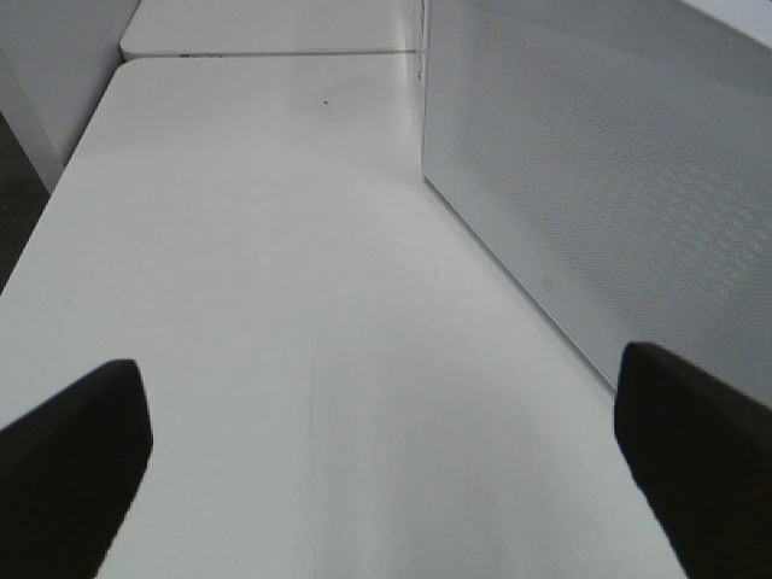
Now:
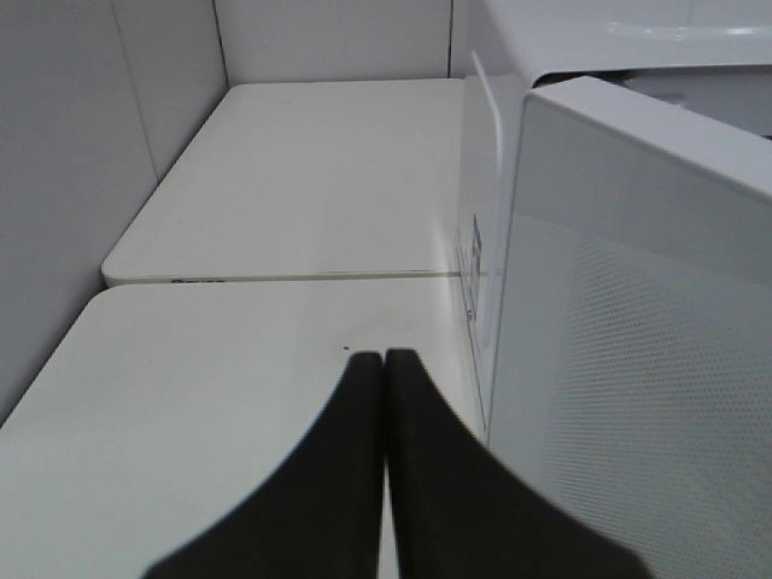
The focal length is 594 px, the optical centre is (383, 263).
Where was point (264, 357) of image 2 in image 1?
[262, 111]
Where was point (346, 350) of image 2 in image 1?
[326, 104]
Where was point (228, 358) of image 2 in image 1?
[235, 112]
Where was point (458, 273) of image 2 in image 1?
[414, 50]
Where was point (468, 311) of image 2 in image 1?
[419, 73]
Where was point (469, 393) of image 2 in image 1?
[416, 132]
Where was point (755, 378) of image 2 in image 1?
[545, 44]
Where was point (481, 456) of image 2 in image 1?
on the gripper
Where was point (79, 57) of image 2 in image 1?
out of view
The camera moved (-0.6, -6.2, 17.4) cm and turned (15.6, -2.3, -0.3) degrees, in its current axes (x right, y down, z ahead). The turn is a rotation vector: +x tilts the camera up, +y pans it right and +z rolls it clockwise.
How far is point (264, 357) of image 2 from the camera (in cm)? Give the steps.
Same point in image 1: (262, 111)
Lens distortion: small
Without the rotation = (262, 111) rotated by (-15.6, 2.3, 0.3) degrees = (290, 276)
Disparity in y = 276 − 357 = -81 px
Pixels from centre = 276 − 263 = 13 px
Depth = (focal length × move down − pixels from centre × move ahead) ÷ disparity = (594 × (-6.2) − 13 × 17.4) ÷ (-81) = (-3682.8 − 226.2) ÷ (-81) = -3909 ÷ (-81) = 48.3 cm
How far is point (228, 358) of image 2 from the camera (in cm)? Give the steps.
Same point in image 1: (235, 112)
Lens distortion: small
Without the rotation = (235, 112) rotated by (-15.6, 2.3, 0.3) degrees = (265, 277)
Disparity in y = 277 − 358 = -81 px
Pixels from centre = 277 − 263 = 14 px
Depth = (focal length × move down − pixels from centre × move ahead) ÷ disparity = (594 × (-6.2) − 14 × 17.4) ÷ (-81) = (-3682.8 − 243.6) ÷ (-81) = -3926.4 ÷ (-81) = 48.5 cm
